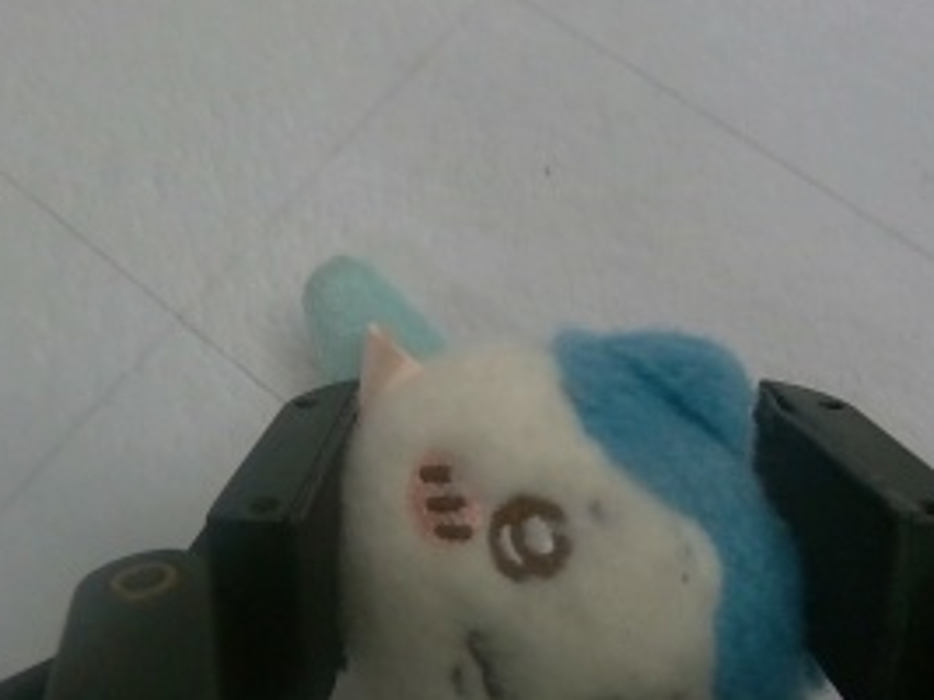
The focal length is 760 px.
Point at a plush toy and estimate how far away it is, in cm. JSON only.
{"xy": [582, 666], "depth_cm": 6.4}
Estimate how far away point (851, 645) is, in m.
0.07
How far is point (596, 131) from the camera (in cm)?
14.7
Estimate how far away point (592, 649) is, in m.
0.06
